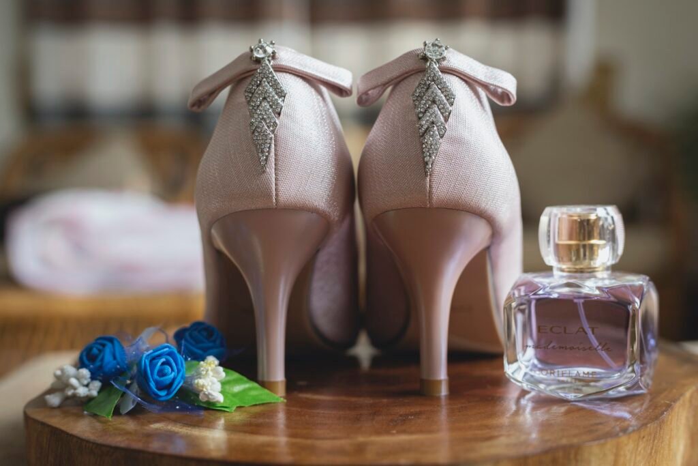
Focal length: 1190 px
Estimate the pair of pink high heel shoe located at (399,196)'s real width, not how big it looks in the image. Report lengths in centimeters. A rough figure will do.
16
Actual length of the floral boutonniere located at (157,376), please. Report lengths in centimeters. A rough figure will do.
10
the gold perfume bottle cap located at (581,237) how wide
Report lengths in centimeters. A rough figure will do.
4
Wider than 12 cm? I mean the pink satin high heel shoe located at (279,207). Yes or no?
no
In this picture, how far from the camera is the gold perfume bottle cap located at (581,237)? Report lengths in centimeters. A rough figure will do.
54
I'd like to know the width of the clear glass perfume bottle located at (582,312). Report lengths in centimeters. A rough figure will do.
7
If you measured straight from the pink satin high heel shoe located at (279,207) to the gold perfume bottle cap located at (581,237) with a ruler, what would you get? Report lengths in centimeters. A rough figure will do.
14
